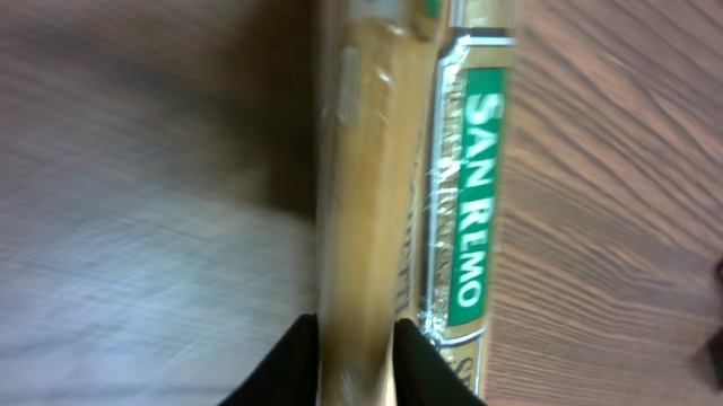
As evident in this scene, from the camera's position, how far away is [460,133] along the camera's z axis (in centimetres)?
12.2

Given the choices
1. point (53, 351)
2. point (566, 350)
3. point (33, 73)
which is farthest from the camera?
point (566, 350)

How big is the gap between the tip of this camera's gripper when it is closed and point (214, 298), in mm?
59

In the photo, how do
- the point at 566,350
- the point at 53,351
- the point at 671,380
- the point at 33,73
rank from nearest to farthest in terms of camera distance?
the point at 33,73 < the point at 53,351 < the point at 566,350 < the point at 671,380

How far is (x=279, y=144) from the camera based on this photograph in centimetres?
11.8

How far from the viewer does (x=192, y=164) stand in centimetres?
11.2

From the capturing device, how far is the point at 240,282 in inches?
5.05

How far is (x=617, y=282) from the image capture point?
0.636 feet

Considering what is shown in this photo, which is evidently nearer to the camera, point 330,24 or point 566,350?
point 330,24

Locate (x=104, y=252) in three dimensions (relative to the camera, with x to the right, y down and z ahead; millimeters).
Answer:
(-78, 16, 111)

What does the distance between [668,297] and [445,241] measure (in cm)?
17.6

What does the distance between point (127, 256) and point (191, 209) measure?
0.97 inches

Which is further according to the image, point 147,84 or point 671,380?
point 671,380

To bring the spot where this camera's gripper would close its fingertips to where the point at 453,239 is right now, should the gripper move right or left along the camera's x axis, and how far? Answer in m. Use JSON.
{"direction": "right", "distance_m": 0.034}

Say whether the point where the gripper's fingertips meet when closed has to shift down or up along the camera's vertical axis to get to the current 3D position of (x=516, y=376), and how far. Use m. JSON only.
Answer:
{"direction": "down", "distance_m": 0.057}

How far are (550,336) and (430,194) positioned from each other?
125 millimetres

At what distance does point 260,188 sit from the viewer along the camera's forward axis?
121 mm

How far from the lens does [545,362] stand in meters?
0.195

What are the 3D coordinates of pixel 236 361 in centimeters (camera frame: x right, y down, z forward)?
(-4.6, 6.0, 13.7)

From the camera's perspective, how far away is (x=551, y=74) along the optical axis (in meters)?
0.142

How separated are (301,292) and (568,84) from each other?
0.134m

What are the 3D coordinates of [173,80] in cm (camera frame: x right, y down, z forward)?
(-5.3, -3.4, 10.4)

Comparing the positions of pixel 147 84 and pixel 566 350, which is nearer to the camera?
pixel 147 84

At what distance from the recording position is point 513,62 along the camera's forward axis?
0.443ft

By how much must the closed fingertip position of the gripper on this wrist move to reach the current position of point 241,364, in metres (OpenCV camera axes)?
(-0.044, 0.027, 0.043)

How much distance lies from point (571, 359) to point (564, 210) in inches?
3.71

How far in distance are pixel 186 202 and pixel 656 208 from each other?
0.717 feet
